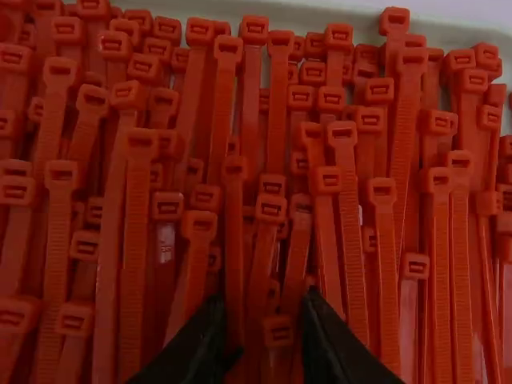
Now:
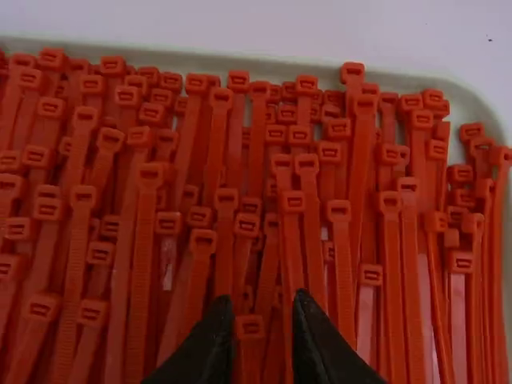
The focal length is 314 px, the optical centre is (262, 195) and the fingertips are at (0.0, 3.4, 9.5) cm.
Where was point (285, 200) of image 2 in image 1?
[318, 178]
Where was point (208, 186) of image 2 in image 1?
[215, 160]
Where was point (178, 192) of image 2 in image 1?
[180, 167]
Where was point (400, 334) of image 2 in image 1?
[447, 333]
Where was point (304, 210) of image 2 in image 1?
[340, 189]
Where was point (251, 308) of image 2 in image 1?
[277, 309]
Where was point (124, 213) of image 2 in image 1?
[109, 192]
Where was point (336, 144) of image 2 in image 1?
[377, 109]
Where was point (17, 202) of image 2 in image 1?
out of view
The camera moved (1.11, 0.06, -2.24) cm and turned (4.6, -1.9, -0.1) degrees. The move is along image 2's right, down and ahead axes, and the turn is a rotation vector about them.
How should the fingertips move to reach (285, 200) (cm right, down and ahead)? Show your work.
In image 1: (318, 178)
Lens distortion: small
Corrected for the turn = (318, 178) rotated by (-4.6, 1.9, 0.1) degrees = (329, 203)
Parallax in x = 329 - 285 = 44 px
Pixels from centre = 329 - 262 = 67 px
Depth = (focal length × move right - pixels from centre × move ahead) / parallax = (314 × 1.11 - 67 × (-2.24)) / 44 = (348.54 - (-150.08)) / 44 = 498.62 / 44 = 11.3 cm
Right of the camera = (x - centre x) × depth / focal length = (285 - 262) × 11.3 / 314 = 0.8 cm
Down from the camera = (y - centre y) × depth / focal length = (200 - 195) × 11.3 / 314 = 0.2 cm
From the fingertips = (right, down, depth) - fingertips = (0.8, 0.2, 11.3) - (0.0, 3.4, 9.5) = (0.8, -3.2, 1.8) cm
Between the fingers? no
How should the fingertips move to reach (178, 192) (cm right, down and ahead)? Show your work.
In image 1: (180, 167)
Lens distortion: small, but the shift is too small to rely on once the turn is undone
Depth ≈ 11.8 cm
Right of the camera = (x - centre x) × depth / focal length = (178 - 262) × 11.8 / 314 = -3.2 cm
Down from the camera = (y - centre y) × depth / focal length = (192 - 195) × 11.8 / 314 = -0.1 cm
From the fingertips = (right, down, depth) - fingertips = (-3.2, -0.1, 11.8) - (0.0, 3.4, 9.5) = (-3.2, -3.5, 2.3) cm
Between the fingers? no
